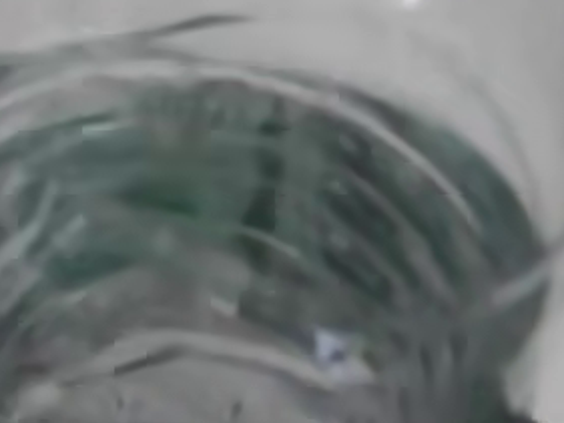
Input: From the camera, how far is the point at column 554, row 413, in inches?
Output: Around 7.8 inches.
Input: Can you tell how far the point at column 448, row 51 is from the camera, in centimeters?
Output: 28.6 centimeters or so.
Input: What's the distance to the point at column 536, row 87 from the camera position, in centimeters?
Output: Estimated at 27.8 centimeters.
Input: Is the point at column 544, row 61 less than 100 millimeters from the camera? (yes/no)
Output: no
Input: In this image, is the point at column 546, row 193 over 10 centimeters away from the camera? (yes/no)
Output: yes
